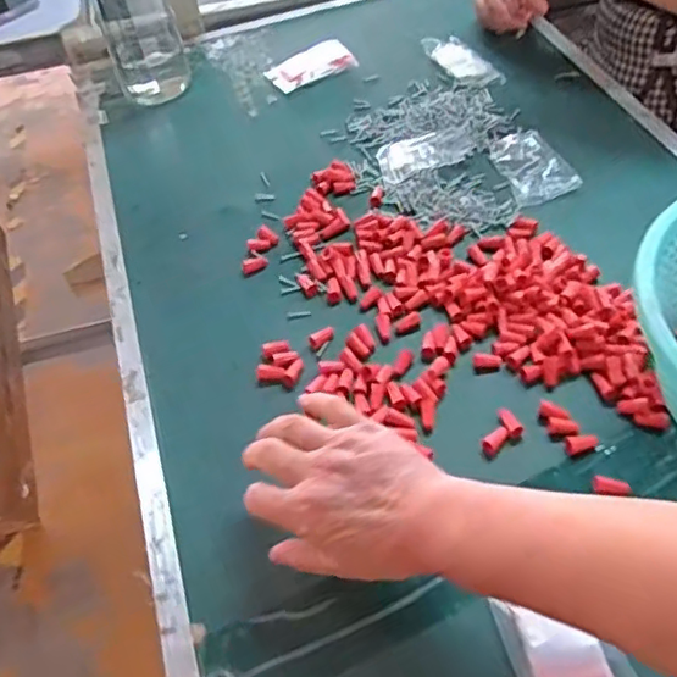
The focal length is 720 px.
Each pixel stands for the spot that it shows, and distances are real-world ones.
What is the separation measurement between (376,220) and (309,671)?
414 millimetres

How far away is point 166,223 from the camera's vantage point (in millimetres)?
749

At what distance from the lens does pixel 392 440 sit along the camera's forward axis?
1.499ft

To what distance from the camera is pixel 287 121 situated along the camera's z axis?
83.7 cm

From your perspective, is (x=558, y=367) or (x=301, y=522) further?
(x=558, y=367)

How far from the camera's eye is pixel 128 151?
83.9cm

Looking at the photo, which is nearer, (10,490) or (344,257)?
(344,257)

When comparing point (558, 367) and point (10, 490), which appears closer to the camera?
point (558, 367)

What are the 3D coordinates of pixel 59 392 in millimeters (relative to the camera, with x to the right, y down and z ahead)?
(-564, 108, 1446)

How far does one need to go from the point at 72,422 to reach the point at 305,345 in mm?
964

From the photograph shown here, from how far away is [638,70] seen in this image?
926 mm

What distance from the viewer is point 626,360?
567mm

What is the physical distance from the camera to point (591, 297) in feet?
2.012

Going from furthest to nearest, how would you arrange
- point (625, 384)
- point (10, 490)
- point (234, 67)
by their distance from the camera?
point (10, 490) → point (234, 67) → point (625, 384)

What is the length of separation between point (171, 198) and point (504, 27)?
0.470 metres

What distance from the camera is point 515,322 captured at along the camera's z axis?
2.005 ft

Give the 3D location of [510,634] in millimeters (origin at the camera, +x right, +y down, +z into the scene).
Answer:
(107, 184, 451)

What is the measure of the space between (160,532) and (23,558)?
37.19 inches

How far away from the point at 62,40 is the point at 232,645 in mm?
893

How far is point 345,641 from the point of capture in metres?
0.462

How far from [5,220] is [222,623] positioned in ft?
5.856

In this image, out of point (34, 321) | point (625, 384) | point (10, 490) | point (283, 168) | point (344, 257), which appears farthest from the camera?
point (34, 321)

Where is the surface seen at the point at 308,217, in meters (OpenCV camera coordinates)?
(-0.031, -0.121, 0.718)
